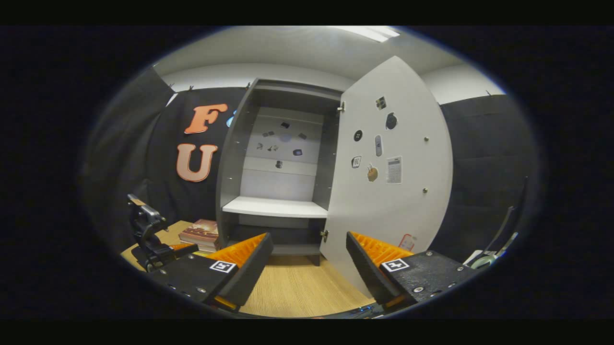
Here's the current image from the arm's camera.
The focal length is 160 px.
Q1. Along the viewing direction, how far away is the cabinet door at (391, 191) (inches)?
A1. around 5.3 inches

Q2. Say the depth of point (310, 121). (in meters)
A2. around 0.442 meters

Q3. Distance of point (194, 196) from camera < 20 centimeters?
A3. no

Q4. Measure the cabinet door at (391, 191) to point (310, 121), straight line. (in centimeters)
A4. around 37.9 centimeters

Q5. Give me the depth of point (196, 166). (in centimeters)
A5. around 50.3 centimeters

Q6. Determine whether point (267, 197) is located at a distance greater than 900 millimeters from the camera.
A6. no

